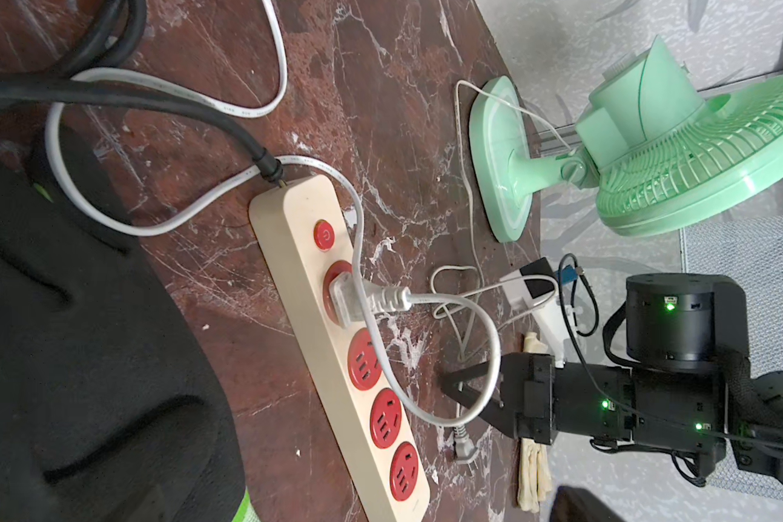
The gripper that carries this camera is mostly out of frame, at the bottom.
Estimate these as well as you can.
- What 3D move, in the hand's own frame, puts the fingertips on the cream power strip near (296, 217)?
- 3.2cm left, 1.7cm up and 14.7cm forward
